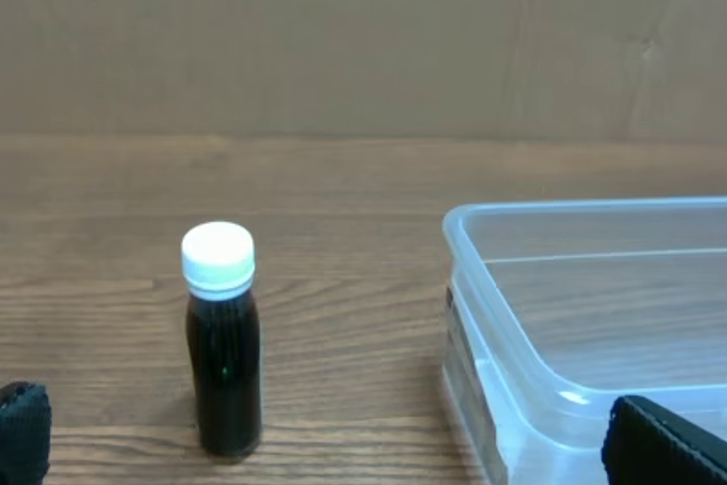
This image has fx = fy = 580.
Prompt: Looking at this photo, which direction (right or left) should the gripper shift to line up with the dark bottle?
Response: Left

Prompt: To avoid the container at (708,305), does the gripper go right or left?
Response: Left

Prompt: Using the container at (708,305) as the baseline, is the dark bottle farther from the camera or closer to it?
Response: Closer

